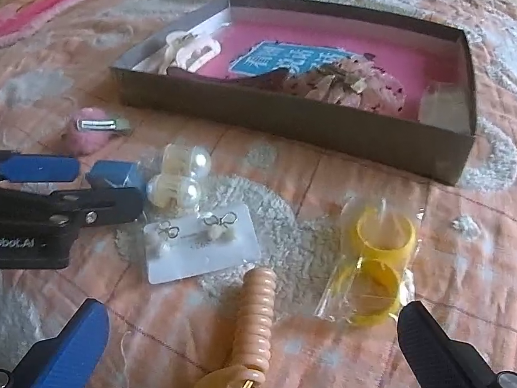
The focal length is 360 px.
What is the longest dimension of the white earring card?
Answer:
6.5 cm
